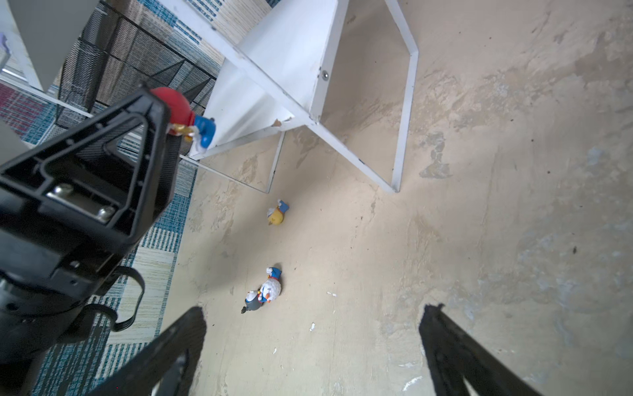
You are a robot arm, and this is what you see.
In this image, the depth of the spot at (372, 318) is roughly 248 mm.
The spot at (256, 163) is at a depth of 556 mm.
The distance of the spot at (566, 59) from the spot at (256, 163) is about 515 mm.
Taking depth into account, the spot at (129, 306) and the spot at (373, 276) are 763 mm apart.
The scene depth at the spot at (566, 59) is 204 mm.
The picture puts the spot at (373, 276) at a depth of 263 mm.
